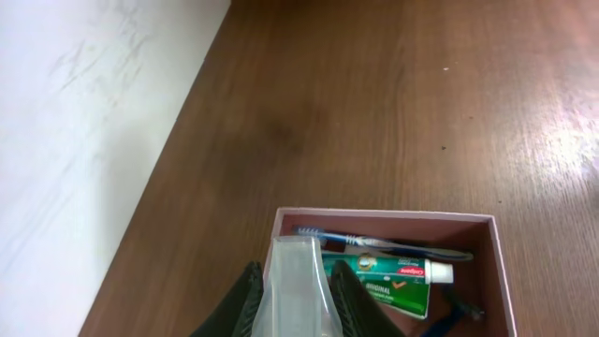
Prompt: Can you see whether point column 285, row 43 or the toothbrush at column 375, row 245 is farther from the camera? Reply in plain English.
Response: Point column 285, row 43 is more distant.

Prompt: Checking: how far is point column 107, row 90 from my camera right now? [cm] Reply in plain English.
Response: Looks like 45 cm.

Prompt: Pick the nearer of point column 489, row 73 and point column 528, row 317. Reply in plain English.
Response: Point column 528, row 317 is the nearer one.

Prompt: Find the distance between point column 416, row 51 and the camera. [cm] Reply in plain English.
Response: About 49 cm from the camera.

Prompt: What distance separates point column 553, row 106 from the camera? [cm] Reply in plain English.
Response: Roughly 37 cm.

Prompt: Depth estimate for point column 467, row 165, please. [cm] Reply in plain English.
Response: It's about 37 cm away.

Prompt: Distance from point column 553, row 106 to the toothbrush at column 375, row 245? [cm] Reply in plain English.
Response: Around 29 cm.

